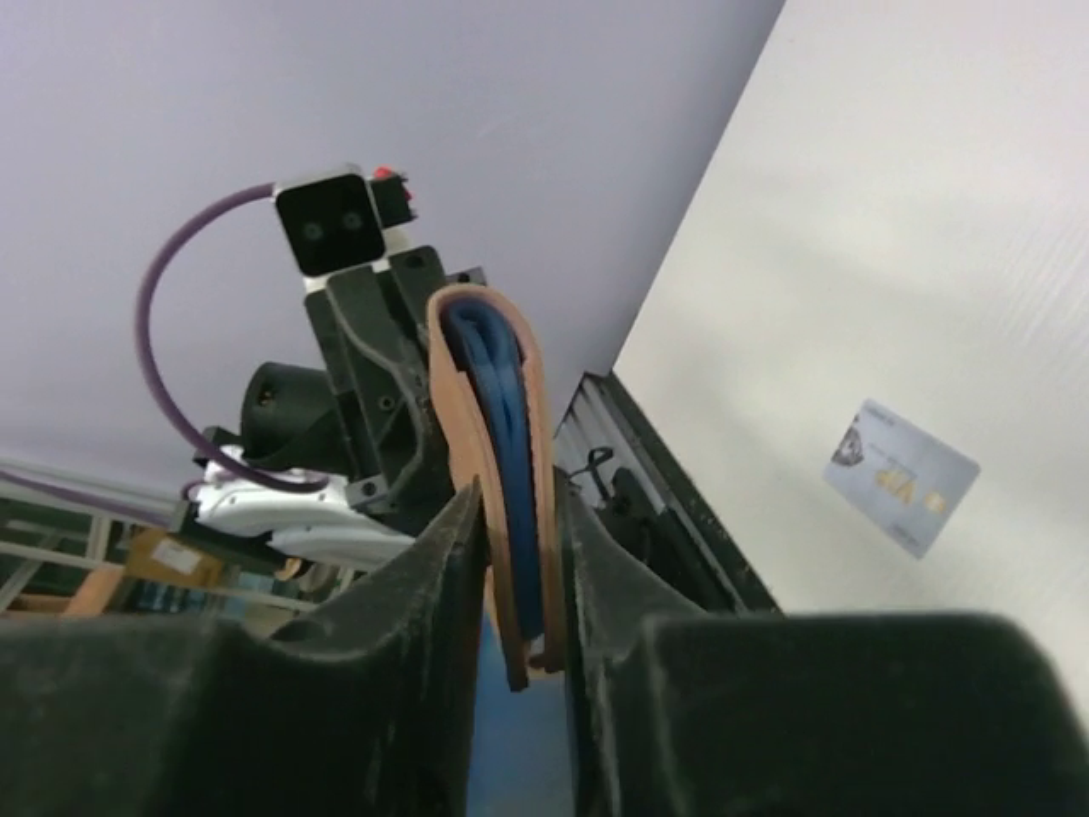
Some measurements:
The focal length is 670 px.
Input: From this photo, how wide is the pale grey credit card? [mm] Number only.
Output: 52
